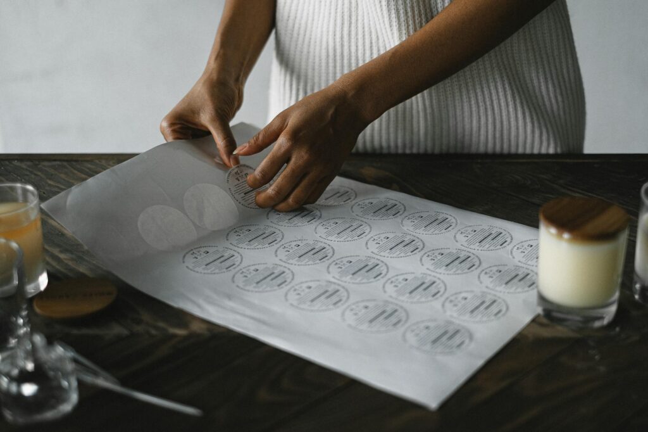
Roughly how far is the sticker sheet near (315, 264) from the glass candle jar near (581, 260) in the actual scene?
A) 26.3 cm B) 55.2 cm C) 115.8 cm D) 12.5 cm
A
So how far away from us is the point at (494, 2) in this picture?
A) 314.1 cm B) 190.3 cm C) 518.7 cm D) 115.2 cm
D
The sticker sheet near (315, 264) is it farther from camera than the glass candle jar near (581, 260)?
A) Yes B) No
A
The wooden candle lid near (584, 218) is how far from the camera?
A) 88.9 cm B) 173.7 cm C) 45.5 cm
A
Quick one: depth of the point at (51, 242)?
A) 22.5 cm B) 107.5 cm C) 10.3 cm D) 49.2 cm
B
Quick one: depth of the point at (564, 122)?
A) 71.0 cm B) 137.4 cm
B
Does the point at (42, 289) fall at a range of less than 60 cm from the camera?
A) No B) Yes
A
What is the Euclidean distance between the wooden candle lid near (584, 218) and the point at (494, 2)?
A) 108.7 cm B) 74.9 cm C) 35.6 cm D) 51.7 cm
C
